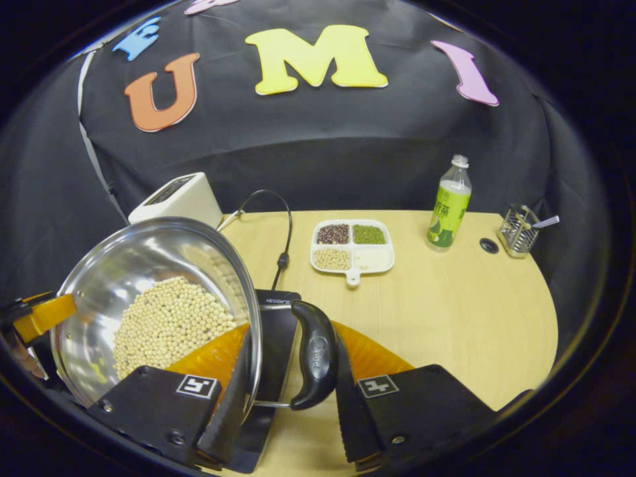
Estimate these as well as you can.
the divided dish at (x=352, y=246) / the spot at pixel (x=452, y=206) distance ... 21.5cm
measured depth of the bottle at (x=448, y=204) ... 33.1cm
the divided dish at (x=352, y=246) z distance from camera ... 41.3cm
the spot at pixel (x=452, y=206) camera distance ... 32.8cm
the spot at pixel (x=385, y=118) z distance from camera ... 47.7cm
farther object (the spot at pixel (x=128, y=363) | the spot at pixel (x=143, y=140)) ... the spot at pixel (x=143, y=140)
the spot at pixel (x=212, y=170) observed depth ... 57.2cm
